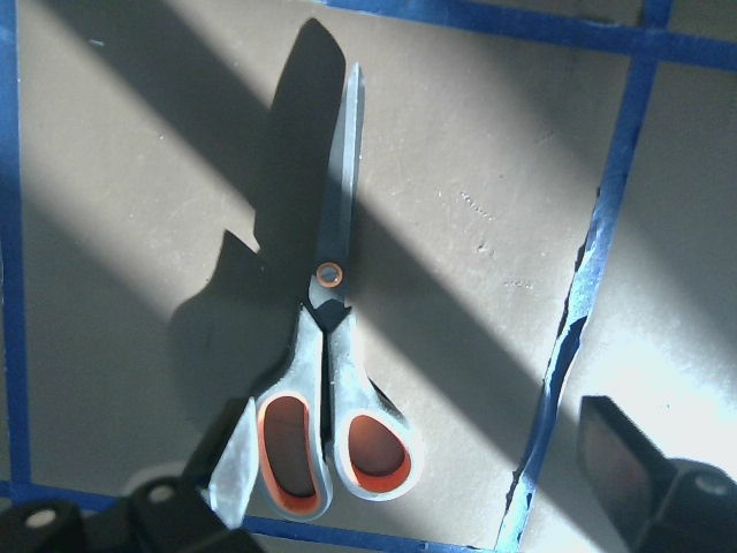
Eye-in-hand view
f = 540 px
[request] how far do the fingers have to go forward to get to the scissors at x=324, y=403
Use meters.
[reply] 0.069
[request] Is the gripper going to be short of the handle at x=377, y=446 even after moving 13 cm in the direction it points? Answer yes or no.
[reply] no
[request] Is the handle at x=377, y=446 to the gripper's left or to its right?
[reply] left
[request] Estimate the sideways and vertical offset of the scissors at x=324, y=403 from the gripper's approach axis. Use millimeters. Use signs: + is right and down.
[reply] [-36, 33]
